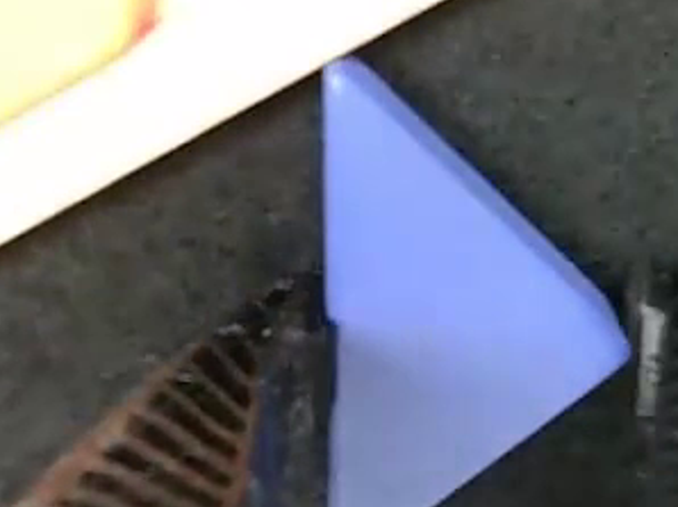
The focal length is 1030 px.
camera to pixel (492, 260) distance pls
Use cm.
11.4 centimetres
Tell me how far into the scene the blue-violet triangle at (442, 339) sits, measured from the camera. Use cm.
11.9 centimetres
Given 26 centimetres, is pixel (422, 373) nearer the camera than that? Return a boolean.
True
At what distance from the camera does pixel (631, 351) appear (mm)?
120 millimetres
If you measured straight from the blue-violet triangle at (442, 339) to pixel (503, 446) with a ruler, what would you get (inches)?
0.7 inches
